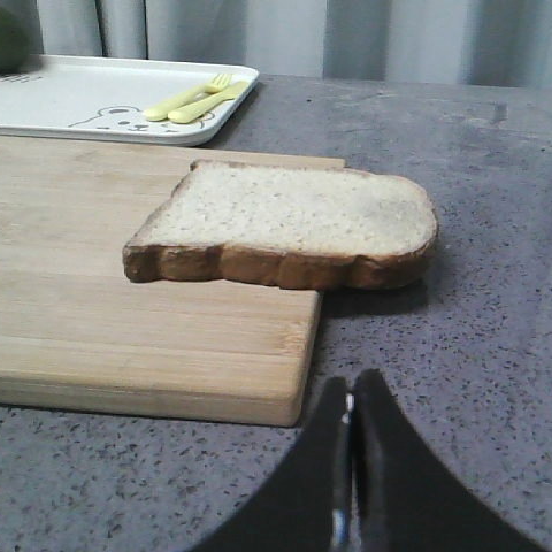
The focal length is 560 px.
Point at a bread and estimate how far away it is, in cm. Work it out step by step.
Location: (289, 224)
Endpoints: (146, 220), (437, 233)
Span in the image = √((437 − 146)² + (233 − 220)²) = 291 px
True span ≈ 13.6 cm
Distance from the camera = focal length × true span ÷ span in the image = 560 × 13.6 ÷ 291 = 26.2 cm
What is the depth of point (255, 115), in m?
0.54
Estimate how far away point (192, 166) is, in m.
0.33
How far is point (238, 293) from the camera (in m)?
0.25
